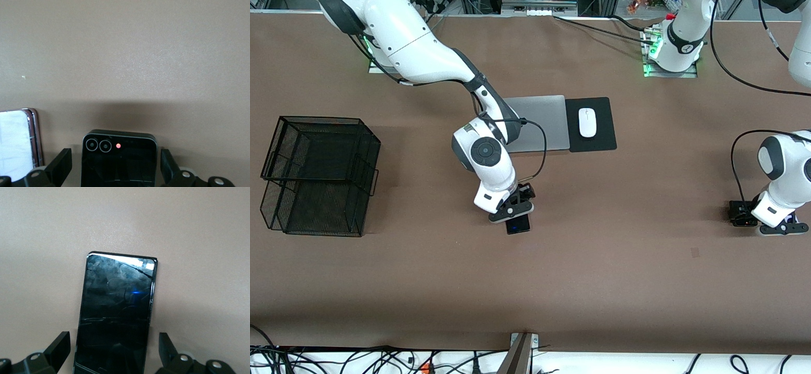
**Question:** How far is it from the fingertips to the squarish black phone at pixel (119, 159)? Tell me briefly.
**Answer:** 0.9 inches from the fingertips.

